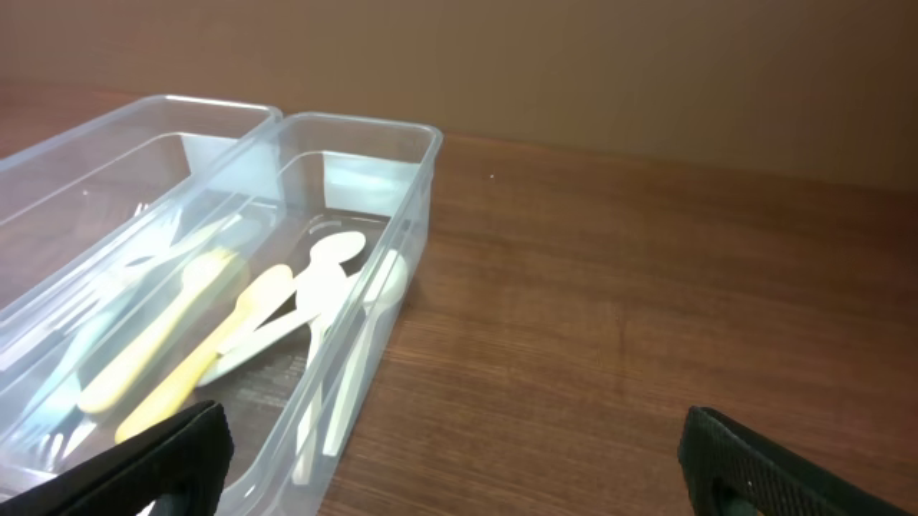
approach-axis distance from fingertips to the cream handle @ 112,380: 0.151 meters
the yellow spoon @ 268,291 lateral offset from the jaws: 0.135 meters to the left
forward distance from the fingertips along the approach axis to the yellow spoon @ 268,291: 0.221 meters
left or right from the jaws to the cream handle @ 112,380: left
